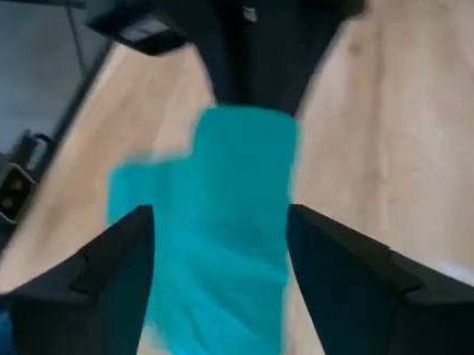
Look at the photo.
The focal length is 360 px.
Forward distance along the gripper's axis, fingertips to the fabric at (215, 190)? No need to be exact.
about 3 centimetres
